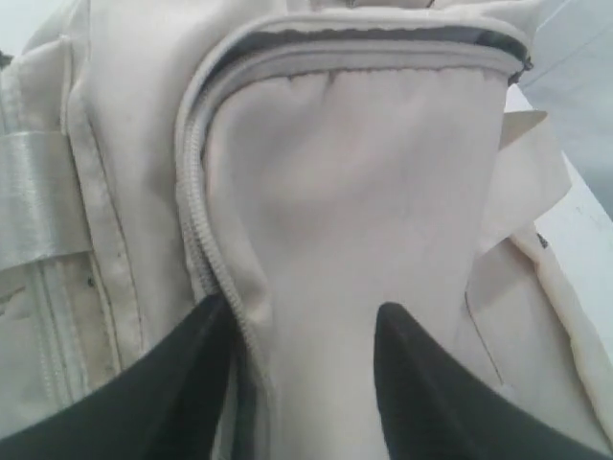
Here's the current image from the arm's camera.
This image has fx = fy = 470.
Query: Please give the horizontal and the vertical move that line up the jaws with the webbing strap at pixel <43, 225>.
A: 7.2 centimeters to the right, then 2.1 centimeters up B: 7.2 centimeters to the right, then 2.1 centimeters down C: 7.2 centimeters to the left, then 2.1 centimeters up D: 7.2 centimeters to the left, then 2.1 centimeters down
Result: C
Query: Robot self-check: advance 4 centimeters in gripper direction; still short of the webbing strap at pixel <43, 225>?
A: No B: Yes
Result: A
